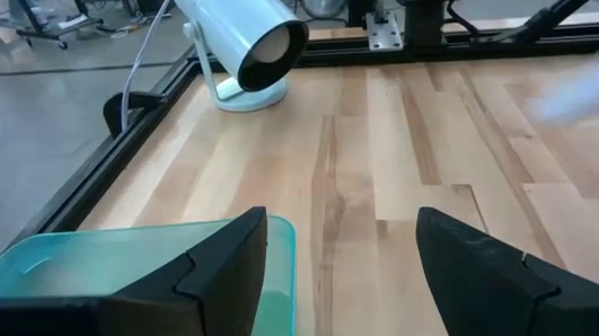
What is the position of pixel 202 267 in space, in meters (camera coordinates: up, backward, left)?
(-0.019, -0.069, 0.018)

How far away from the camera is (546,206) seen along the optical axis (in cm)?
30.8

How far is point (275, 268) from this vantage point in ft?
0.951

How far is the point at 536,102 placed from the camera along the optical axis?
0.439m

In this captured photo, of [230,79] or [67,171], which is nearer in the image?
[230,79]

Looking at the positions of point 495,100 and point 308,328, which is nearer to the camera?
point 308,328

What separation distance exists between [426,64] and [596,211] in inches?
12.91

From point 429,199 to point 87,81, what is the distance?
333.7 centimetres

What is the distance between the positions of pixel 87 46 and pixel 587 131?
4.210 meters

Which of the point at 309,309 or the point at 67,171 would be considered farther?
the point at 67,171

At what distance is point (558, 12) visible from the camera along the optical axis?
0.501 m

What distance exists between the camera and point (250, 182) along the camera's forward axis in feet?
1.243

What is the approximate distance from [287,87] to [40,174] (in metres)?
2.120

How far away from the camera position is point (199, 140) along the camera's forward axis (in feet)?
1.491

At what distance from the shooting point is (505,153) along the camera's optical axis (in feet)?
1.209

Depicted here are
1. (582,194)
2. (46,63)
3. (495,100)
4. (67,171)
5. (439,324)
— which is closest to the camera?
(439,324)

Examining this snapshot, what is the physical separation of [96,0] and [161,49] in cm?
120.2

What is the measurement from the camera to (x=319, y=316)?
256mm

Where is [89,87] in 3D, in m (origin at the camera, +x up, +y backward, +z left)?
(0.643, -2.920, 1.669)

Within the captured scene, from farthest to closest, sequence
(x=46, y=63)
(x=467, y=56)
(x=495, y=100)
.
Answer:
(x=46, y=63)
(x=467, y=56)
(x=495, y=100)

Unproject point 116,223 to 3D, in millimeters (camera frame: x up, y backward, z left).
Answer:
(-53, -353, 174)

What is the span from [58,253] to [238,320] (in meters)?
0.315

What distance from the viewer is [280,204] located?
348 millimetres
